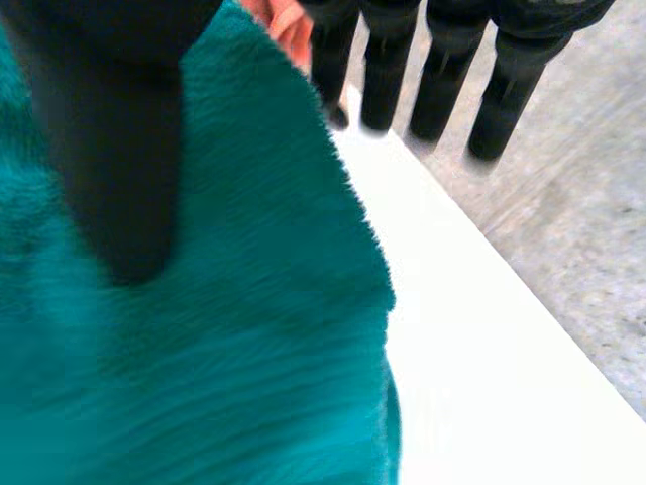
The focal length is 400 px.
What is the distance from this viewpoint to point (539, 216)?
21.57 inches

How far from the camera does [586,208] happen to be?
1.663 ft

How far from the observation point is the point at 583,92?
513 millimetres

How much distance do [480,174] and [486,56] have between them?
182mm

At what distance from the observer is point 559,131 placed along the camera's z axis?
0.53 m

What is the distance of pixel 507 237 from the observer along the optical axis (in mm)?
579

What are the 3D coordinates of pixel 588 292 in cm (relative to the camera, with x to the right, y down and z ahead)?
(34.3, 6.8, 50.2)

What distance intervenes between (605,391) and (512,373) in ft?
0.51

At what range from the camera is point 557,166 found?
53.3cm

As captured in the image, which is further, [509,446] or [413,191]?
[413,191]

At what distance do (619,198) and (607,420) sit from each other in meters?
0.26

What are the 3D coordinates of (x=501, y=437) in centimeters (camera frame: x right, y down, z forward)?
(16.1, 17.5, 34.9)

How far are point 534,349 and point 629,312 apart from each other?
13.7 cm

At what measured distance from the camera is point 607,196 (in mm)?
492

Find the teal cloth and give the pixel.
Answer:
[233,334]

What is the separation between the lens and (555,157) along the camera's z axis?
1.757ft

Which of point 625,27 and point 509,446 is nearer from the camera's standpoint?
point 509,446
